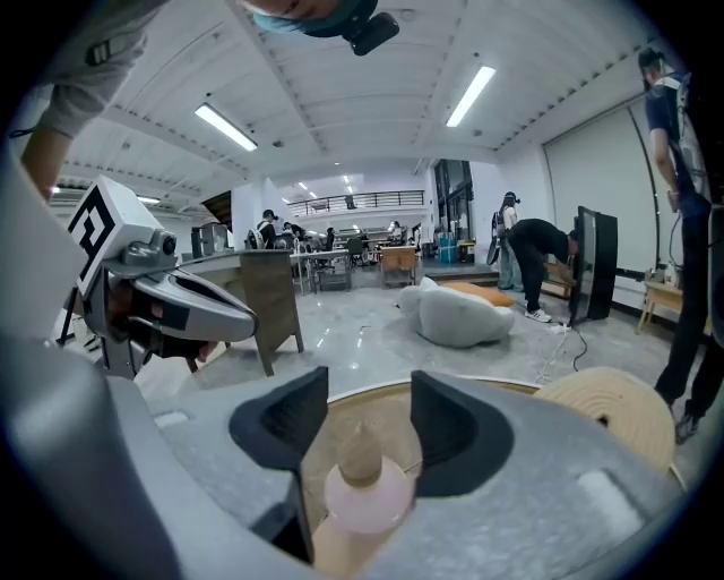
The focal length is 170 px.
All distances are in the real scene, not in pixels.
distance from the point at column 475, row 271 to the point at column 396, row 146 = 310 centimetres
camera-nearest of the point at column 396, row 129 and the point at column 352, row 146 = The point at column 396, row 129
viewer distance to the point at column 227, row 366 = 100 centimetres
